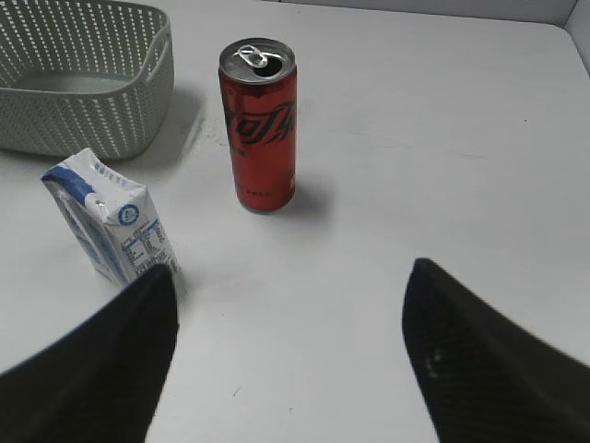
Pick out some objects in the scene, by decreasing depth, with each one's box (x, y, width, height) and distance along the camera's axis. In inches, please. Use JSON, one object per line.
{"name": "gray plastic basket", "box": [0, 0, 173, 159], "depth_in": 20.6}
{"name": "red soda can", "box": [218, 38, 79, 173], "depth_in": 11.7}
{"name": "white blue carton", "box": [41, 149, 137, 138], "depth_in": 10.7}

